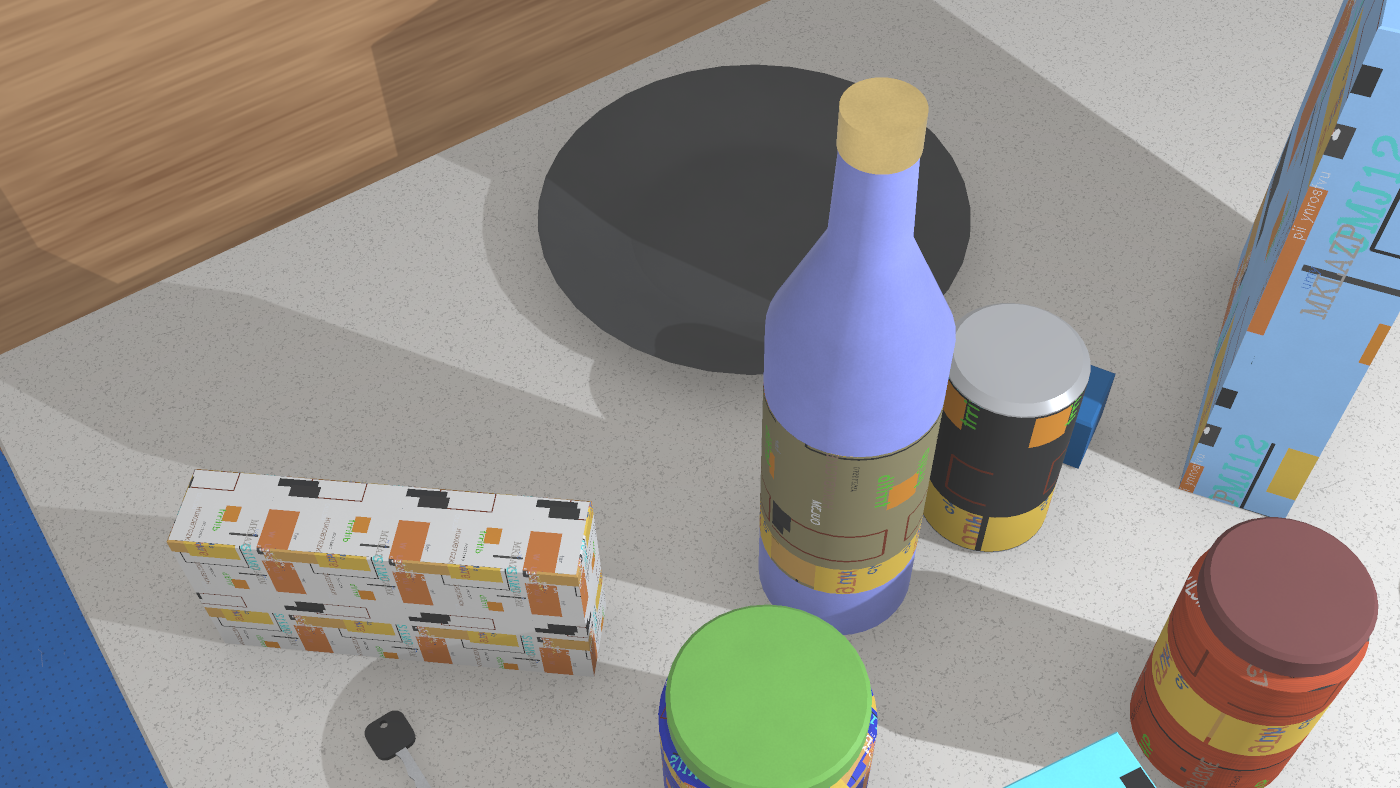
<question>Out of the bottle at column 855, row 380 and the can at column 1004, row 425, which one is the farther away?</question>
<answer>the can</answer>
<question>Can you tell if the key at column 395, row 743 is more than 2000 mm away from the camera?</question>
<answer>no</answer>
<question>Depth estimate for the jar at column 1252, row 654, please.</question>
<answer>around 559 mm</answer>
<question>Depth to pixel column 942, row 534, please.</question>
<answer>around 732 mm</answer>
<question>In three-dimensional space, how far apart are pixel column 942, row 534 and the can at column 1004, row 425?</question>
<answer>around 105 mm</answer>
<question>Give me the depth of pixel column 286, row 501.</question>
<answer>around 646 mm</answer>
<question>How far does pixel column 774, row 514 lie from the point of view of this shot?</question>
<answer>around 654 mm</answer>
